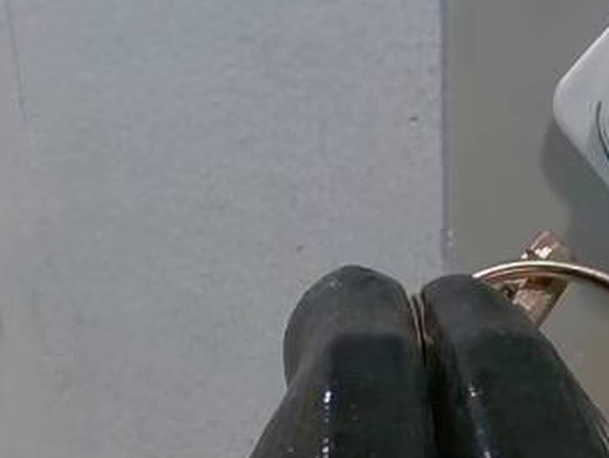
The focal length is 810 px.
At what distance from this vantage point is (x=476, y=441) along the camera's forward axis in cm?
6.4

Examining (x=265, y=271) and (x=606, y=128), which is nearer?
(x=606, y=128)

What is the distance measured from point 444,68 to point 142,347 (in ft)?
0.45

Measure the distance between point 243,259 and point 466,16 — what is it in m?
0.09

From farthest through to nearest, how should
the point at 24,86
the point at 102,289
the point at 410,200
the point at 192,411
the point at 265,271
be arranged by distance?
the point at 24,86 → the point at 102,289 → the point at 192,411 → the point at 265,271 → the point at 410,200

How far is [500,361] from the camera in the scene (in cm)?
7.1

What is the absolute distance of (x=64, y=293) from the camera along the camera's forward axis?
28.9cm

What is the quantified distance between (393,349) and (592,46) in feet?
0.25

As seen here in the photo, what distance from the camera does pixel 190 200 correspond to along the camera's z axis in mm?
225

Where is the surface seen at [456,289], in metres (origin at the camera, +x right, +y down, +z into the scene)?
(0.018, 0.007, 0.093)

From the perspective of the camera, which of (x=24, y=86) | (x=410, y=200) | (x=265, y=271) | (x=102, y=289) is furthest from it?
(x=24, y=86)

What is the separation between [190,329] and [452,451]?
0.17 m

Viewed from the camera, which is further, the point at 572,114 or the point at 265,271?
the point at 265,271

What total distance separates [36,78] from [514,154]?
0.21m

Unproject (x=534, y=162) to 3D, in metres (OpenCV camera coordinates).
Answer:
(0.039, -0.011, 0.138)

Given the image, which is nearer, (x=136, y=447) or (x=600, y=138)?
(x=600, y=138)

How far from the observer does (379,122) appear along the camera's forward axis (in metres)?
0.17

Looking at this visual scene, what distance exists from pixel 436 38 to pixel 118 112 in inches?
5.09

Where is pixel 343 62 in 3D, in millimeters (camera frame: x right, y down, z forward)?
(8, -36, 177)

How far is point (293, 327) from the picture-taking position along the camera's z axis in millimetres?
95

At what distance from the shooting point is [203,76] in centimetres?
21.8

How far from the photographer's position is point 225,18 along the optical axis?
0.21 meters

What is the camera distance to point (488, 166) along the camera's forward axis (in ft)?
0.48
